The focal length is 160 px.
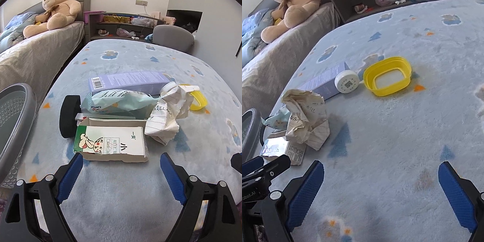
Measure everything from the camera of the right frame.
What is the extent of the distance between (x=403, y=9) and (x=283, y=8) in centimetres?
151.4

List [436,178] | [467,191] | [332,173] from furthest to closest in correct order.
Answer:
[332,173] → [436,178] → [467,191]

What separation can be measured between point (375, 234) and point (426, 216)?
0.050 meters

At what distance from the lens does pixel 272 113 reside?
1.199ft

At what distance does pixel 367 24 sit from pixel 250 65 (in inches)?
38.57

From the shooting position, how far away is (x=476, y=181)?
0.363 ft

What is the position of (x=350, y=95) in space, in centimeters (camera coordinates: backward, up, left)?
(-26.2, 4.2, 2.1)

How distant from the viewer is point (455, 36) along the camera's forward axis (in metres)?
0.248

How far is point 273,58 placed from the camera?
790 millimetres

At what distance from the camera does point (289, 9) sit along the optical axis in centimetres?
93.7

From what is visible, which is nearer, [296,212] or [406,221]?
[296,212]

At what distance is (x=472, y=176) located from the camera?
11.6 cm

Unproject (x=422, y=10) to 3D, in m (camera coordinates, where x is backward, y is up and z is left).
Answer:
(-0.390, 0.343, -0.173)

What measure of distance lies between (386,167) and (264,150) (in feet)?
0.685

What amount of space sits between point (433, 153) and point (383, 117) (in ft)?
0.264

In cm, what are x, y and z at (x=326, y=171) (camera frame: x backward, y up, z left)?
(-19.2, -6.3, 4.7)

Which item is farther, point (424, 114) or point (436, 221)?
point (424, 114)

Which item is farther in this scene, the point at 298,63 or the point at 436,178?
the point at 298,63

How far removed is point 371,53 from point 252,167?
0.315 m

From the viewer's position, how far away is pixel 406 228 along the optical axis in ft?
0.380

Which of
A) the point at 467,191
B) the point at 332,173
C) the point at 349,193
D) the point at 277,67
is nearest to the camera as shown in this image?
the point at 467,191

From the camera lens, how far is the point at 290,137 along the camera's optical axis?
0.628ft

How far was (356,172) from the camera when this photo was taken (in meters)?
0.173
